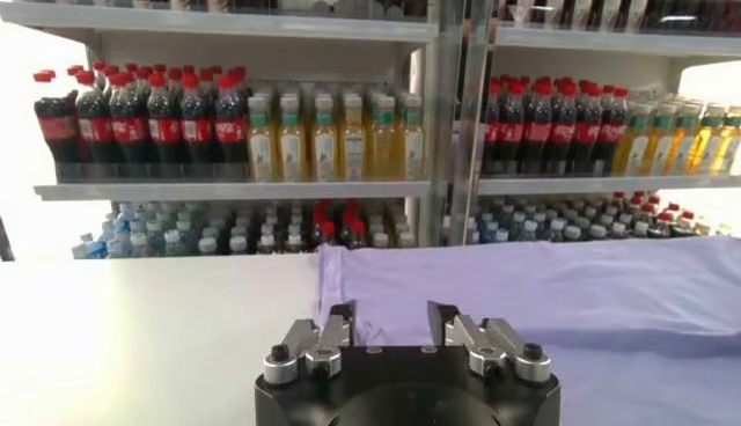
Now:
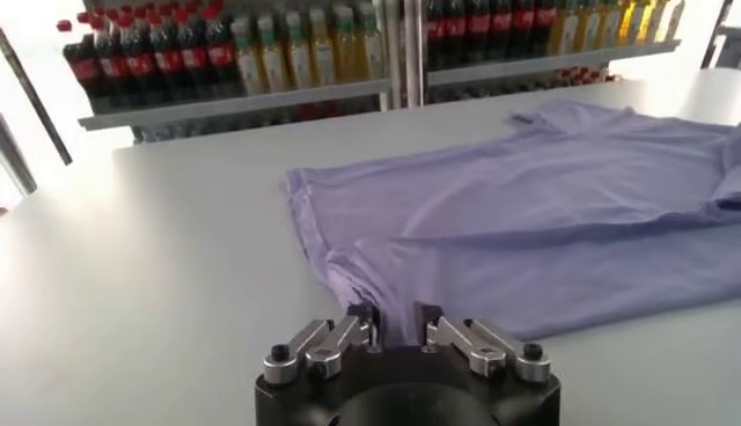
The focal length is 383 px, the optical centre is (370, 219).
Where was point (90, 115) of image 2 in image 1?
[52, 183]
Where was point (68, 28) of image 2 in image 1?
[48, 79]
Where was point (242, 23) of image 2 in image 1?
[262, 98]
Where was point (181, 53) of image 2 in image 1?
[181, 124]
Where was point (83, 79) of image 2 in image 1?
[54, 140]
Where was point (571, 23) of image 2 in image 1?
[640, 144]
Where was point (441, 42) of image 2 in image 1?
[493, 147]
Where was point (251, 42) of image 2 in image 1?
[269, 120]
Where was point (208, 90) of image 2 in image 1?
[207, 170]
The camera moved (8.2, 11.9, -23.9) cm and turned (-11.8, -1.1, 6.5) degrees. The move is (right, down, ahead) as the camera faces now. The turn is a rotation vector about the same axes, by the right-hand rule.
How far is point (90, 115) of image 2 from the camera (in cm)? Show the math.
Same point in image 1: (52, 183)
Lens distortion: small
With the camera's turn undone = (52, 183) rotated by (11.8, 1.1, -6.5) degrees = (48, 139)
Shift in x = 48 - 90 = -42 px
Pixels from centre = 48 - 370 = -322 px
Depth = (focal length * move right - pixels from centre * move ahead) / shift = (383 * 8.2 - (-322) * (-23.9)) / (-42) = (3140.6 - 7695.8) / (-42) = -4555.2 / (-42) = 108.5 cm
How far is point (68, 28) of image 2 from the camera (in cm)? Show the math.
Same point in image 1: (48, 79)
Lens distortion: small
With the camera's turn undone = (48, 79) rotated by (11.8, 1.1, -6.5) degrees = (12, 26)
Shift in x = 12 - 68 = -56 px
Pixels from centre = 12 - 370 = -358 px
Depth = (focal length * move right - pixels from centre * move ahead) / shift = (383 * 8.2 - (-358) * (-23.9)) / (-56) = (3140.6 - 8556.2) / (-56) = -5415.6 / (-56) = 96.7 cm
